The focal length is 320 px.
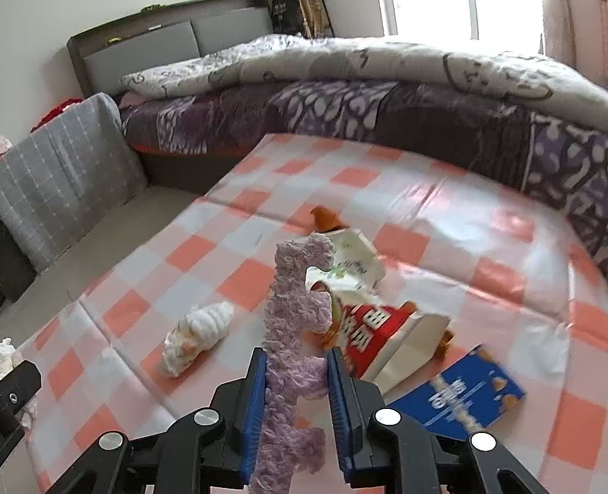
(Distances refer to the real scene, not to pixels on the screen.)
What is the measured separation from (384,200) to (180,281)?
0.267 meters

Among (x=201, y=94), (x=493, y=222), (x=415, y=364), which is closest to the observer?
(x=415, y=364)

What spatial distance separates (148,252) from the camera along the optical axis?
1.338 ft

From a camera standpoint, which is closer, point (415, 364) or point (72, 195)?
point (415, 364)

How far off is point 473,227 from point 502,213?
65 mm

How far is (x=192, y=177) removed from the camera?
108.2 cm

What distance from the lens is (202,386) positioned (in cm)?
24.0

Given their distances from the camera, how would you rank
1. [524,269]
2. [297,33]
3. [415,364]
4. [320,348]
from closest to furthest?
[415,364], [320,348], [524,269], [297,33]

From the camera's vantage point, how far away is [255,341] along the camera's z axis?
0.270 meters

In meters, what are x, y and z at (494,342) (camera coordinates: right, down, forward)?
(0.160, 0.075, 0.221)

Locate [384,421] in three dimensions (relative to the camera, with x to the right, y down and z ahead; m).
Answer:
(0.021, 0.044, 0.070)

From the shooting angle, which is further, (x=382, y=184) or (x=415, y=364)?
(x=382, y=184)

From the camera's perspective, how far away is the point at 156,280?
1.178 feet

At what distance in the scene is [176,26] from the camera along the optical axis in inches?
57.13

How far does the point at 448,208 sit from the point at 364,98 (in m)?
0.297

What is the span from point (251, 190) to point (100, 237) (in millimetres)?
951

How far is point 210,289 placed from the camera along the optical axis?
33.0 centimetres

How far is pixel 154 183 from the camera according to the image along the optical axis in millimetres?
1318

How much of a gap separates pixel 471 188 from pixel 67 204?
1372mm

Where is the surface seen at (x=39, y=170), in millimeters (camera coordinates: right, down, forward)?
(-1033, -339, 893)

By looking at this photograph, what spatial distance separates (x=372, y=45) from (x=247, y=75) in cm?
37.0

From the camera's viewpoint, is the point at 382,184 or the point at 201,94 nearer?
the point at 382,184

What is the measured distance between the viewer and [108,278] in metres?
0.382
